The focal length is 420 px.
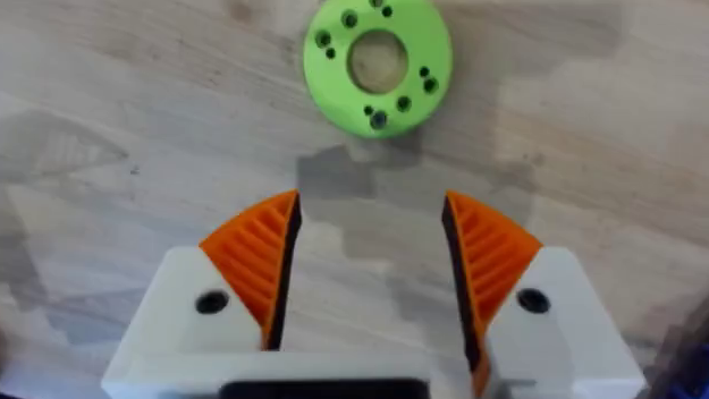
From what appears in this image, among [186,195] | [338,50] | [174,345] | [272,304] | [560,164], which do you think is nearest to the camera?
[174,345]

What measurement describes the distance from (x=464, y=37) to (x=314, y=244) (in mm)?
176

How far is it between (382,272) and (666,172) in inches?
8.26

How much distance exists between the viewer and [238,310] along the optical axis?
0.478ft

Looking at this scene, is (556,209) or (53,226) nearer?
(556,209)

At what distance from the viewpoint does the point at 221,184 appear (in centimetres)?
30.1

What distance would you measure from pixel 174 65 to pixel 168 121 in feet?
0.127

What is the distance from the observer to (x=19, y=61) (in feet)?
0.926

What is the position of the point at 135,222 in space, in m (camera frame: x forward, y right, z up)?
(0.315, -0.164, -0.017)

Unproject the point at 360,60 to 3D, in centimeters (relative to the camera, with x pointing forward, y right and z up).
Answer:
(26.8, 0.4, 9.0)

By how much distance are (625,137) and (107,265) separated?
391 mm

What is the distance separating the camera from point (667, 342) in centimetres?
32.2

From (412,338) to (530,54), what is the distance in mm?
226

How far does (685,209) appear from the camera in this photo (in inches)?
11.35

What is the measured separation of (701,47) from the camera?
0.256 metres

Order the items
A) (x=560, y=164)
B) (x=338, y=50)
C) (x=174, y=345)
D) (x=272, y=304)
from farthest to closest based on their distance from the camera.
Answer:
(x=560, y=164) → (x=338, y=50) → (x=272, y=304) → (x=174, y=345)

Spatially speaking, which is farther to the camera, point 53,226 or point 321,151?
point 53,226

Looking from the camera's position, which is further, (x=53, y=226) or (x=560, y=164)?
(x=53, y=226)

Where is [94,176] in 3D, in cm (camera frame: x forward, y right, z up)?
(30.5, -18.9, 1.7)

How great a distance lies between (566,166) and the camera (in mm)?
283

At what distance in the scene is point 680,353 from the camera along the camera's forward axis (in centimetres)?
32.5

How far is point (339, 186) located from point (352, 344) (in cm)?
13.4

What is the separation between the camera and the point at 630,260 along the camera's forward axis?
30.3 cm
